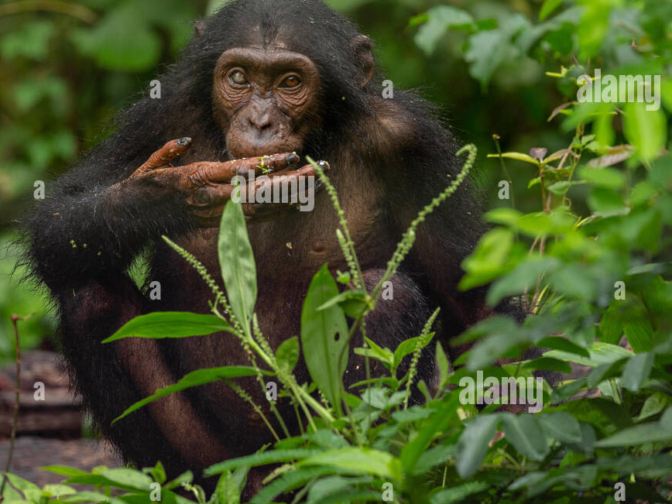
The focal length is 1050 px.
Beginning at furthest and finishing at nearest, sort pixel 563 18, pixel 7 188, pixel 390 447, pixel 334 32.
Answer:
pixel 7 188 → pixel 334 32 → pixel 563 18 → pixel 390 447

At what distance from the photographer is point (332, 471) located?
8.64ft

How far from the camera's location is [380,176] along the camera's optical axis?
13.9 feet

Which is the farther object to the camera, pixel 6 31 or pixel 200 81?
pixel 6 31

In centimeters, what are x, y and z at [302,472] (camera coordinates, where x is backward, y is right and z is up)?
(-266, -9, -56)

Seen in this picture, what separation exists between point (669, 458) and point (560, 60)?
1.84m

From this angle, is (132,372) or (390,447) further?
(132,372)

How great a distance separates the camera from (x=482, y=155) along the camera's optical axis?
8.78 meters

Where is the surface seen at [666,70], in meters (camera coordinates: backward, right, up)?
(-2.66, 0.82, 0.45)

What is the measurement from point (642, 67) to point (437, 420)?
979mm

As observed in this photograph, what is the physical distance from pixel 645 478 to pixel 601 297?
3.64 feet

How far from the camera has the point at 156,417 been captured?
4095 mm

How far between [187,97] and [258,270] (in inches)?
29.8

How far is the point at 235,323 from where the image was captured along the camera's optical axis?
3165 mm

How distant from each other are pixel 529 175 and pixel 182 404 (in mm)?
6522

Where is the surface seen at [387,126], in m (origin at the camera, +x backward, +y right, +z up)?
(-4.22, 0.21, 0.50)

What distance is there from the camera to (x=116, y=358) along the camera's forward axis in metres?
4.05

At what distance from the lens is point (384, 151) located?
420 cm

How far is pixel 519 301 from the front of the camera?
4538mm

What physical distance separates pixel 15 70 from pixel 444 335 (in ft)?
26.2

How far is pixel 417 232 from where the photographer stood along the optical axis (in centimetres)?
436

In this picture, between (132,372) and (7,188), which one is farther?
(7,188)

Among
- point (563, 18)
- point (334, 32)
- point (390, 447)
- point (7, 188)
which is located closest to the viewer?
point (390, 447)
